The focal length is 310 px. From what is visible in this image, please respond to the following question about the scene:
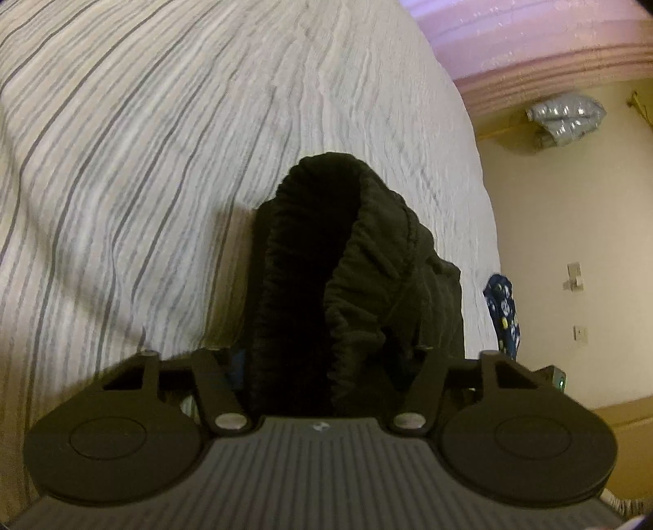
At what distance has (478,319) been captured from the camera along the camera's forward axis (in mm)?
617

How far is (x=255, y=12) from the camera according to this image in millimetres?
190

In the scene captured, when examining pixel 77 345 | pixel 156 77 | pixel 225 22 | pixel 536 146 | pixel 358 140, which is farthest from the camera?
pixel 536 146

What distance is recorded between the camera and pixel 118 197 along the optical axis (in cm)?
9.5

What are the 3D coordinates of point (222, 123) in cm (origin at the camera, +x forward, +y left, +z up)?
(14.3, 5.1, 7.4)

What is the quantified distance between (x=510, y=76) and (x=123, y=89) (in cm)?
219.9

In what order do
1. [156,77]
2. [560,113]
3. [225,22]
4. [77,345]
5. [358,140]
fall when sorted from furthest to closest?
[560,113] → [358,140] → [225,22] → [156,77] → [77,345]

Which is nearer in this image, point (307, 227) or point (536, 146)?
point (307, 227)

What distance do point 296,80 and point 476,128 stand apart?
7.435 ft

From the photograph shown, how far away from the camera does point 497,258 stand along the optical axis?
1.025 m

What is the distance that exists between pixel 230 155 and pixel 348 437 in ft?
0.457

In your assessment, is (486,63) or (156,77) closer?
(156,77)

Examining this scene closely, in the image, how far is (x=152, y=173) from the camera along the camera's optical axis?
0.107 metres

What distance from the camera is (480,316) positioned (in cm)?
65.1

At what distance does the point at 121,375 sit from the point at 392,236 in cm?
10.9

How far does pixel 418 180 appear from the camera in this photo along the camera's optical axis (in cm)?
42.7

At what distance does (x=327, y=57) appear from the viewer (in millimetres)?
291

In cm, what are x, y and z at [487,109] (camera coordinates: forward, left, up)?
(171.6, -117.7, 109.9)

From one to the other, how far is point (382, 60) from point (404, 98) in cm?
8.1

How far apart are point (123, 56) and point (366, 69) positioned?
1.216 feet

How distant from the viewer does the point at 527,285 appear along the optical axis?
5.208 ft

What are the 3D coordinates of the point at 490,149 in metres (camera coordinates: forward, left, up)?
(1.996, -1.320, 0.902)

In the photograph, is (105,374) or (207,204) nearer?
(105,374)
